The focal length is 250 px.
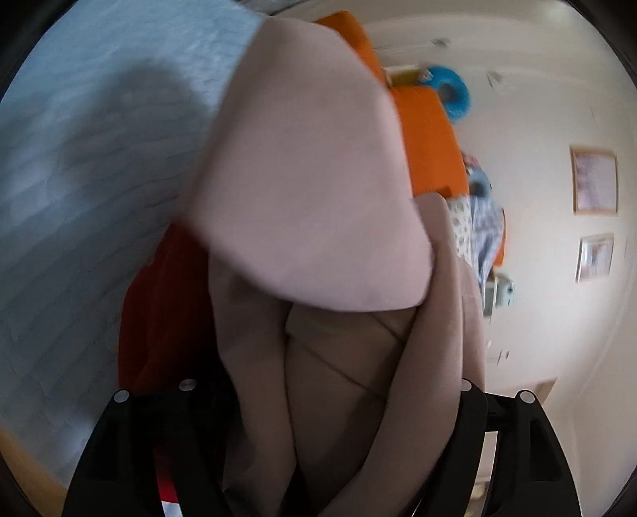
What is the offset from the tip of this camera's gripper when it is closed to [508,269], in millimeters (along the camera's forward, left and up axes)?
(1110, -1211, 62)

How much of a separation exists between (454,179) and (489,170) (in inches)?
17.09

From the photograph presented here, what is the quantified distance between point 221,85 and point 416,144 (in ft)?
2.864

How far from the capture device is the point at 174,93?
0.124 m

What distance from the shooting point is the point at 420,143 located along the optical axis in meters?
0.821

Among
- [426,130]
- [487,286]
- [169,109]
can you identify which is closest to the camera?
[169,109]

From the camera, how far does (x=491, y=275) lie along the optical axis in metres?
1.206

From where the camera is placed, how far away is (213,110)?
0.163 metres

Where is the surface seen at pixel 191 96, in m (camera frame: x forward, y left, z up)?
(0.140, 0.106, 0.145)

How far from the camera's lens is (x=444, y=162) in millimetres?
854

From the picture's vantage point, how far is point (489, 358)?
1585mm

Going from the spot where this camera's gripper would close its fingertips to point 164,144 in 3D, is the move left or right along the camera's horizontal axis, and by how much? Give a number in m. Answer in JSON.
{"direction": "left", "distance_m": 0.107}

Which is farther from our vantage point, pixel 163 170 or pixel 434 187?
pixel 434 187

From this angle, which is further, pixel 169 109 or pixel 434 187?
pixel 434 187

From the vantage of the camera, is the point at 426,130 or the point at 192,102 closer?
the point at 192,102

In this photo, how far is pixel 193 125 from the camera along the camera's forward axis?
0.146 metres

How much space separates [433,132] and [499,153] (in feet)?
1.816

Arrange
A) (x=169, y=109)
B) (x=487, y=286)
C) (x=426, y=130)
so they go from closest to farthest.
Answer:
(x=169, y=109) < (x=426, y=130) < (x=487, y=286)

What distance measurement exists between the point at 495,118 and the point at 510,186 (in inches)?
15.81

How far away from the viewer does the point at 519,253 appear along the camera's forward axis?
117.0 cm

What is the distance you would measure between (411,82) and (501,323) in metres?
1.661

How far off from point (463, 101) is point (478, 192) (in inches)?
19.71

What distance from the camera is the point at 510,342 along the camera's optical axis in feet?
4.771

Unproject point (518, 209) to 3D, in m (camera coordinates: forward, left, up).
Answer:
(1.064, -1.169, 0.382)

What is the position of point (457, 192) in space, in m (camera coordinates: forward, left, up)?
(0.895, -0.586, 0.351)

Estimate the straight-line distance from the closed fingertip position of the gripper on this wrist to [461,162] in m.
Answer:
1.109
